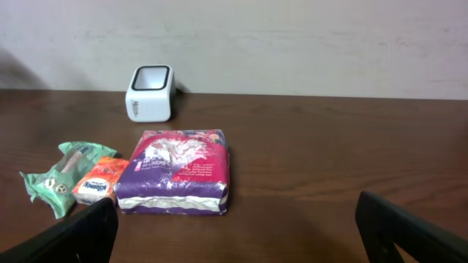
Seen from the wrist camera, the orange packet @ <93, 188> is offset from the fingertips by 16.9 cm to the left.
Measured at the fingertips, my distance to the teal packet @ <49, 185> is 29.7 cm.
For the fingertips to be even with the orange packet @ <93, 188>, the arm must advance 15.8 cm.
